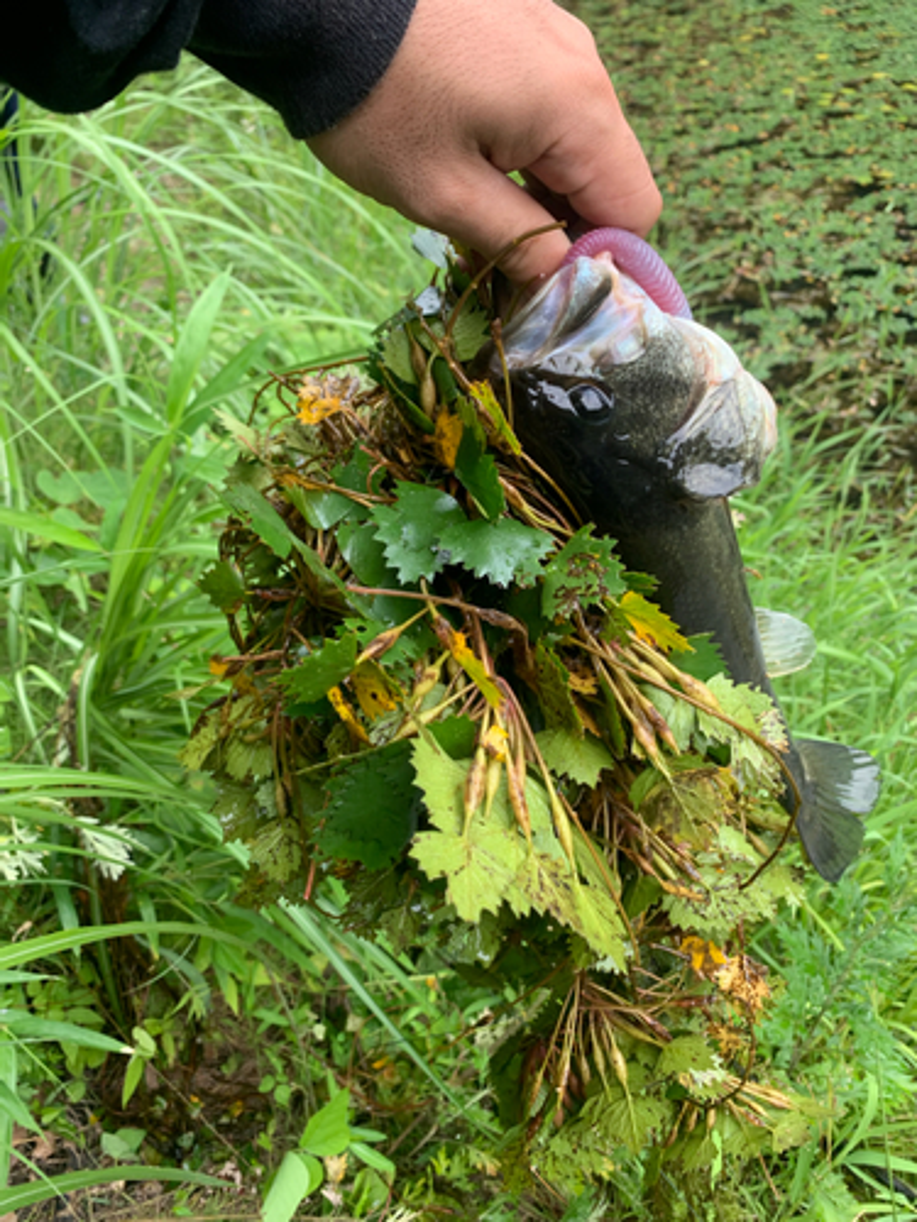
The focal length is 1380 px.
Q1. What's the distance from my viewpoint to the pink soft lure at (634, 267)?
A1. 53.9 centimetres

Q2. how far away is the spot at pixel (509, 629) from the camera in this shot
A2. 51.4 centimetres

Q3. Depth to the spot at pixel (683, 448), please.
A3. 52.7 centimetres

Q4. Has the spot at pixel (399, 358) got more than 20 centimetres of space between it and the camera? Reply YES or NO.
A4. YES

